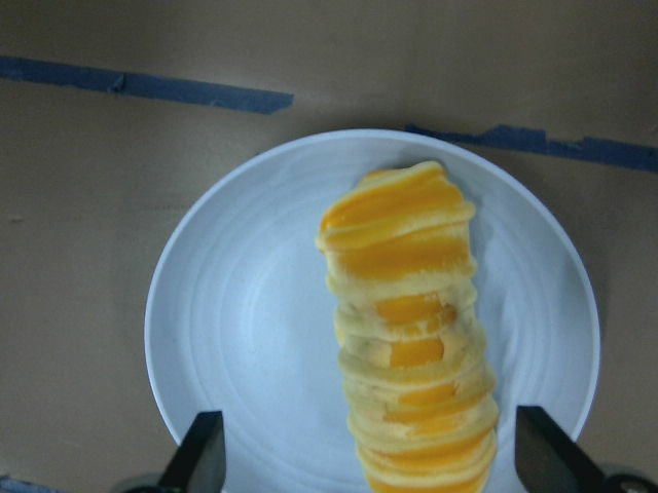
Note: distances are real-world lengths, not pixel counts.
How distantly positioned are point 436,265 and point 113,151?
158 mm

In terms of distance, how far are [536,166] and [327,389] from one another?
0.144m

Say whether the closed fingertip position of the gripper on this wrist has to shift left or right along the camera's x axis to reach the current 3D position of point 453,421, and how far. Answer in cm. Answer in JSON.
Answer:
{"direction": "right", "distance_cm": 3.6}

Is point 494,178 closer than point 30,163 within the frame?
Yes

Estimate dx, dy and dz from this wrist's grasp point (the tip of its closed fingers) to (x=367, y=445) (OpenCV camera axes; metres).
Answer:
(0.003, 0.024, 0.038)

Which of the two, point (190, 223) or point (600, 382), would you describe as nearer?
point (190, 223)

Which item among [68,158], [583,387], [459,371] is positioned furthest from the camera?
[68,158]

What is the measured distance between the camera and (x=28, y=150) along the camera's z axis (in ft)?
0.748

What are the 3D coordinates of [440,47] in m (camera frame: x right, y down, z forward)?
(0.044, -0.082, 0.199)

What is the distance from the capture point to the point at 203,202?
0.647ft

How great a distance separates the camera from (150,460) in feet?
0.874

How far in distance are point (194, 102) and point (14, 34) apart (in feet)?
0.290

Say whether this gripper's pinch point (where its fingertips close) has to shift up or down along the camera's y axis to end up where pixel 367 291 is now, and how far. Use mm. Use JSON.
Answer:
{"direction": "up", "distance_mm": 42}

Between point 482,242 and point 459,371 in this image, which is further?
point 482,242

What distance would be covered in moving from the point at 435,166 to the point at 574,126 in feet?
0.220

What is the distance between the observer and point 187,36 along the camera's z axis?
0.682 ft

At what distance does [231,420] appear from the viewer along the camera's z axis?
0.240m

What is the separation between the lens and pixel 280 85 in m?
0.210

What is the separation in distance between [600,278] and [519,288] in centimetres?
4.0

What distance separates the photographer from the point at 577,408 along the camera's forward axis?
208 mm

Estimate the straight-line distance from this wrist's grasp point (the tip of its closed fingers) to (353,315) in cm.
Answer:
4.2

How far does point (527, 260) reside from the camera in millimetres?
205

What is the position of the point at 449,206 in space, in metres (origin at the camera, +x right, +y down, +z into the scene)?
(0.044, -0.014, 0.181)

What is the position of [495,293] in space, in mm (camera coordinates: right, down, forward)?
(73, 23, 217)

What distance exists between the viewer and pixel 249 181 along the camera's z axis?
7.81 inches

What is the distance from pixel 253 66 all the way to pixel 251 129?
27mm

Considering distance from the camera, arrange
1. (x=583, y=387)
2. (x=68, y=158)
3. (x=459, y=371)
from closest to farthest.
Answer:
(x=459, y=371) → (x=583, y=387) → (x=68, y=158)
